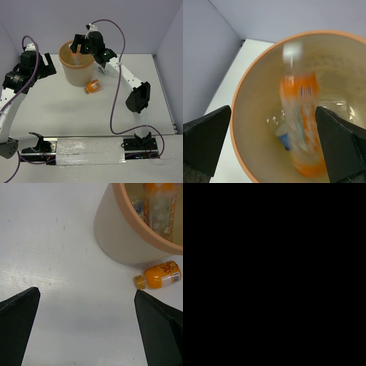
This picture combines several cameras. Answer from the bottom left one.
Determine the physical width of the small orange plastic bottle at (159, 275). I need it in inches. Reply in plain English.
Around 2.3 inches, I'd say.
Let me know the length of the small orange plastic bottle at (159, 275). I need it in inches. Reply in plain English.
That's around 4.8 inches.
